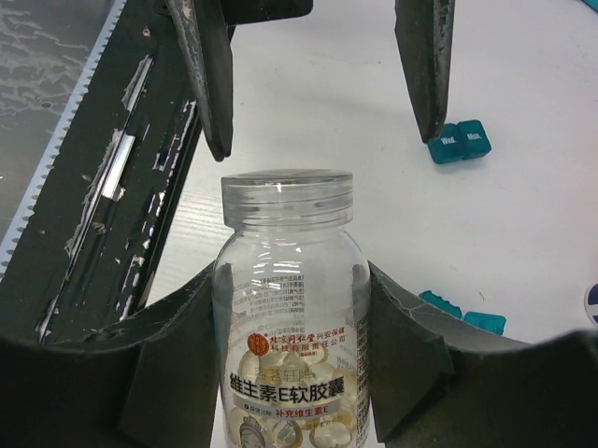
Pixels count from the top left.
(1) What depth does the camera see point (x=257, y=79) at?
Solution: Roughly 41cm.
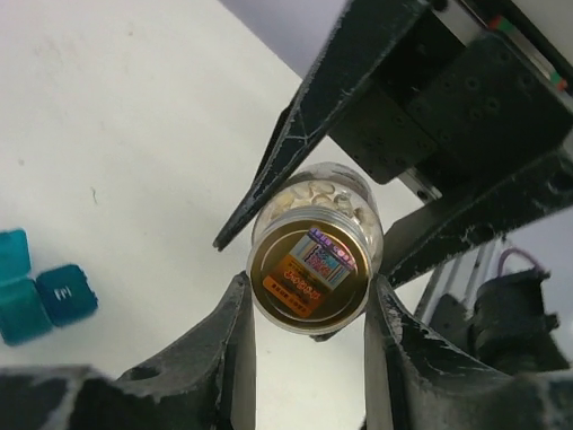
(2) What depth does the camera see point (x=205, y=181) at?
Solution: Roughly 45cm.
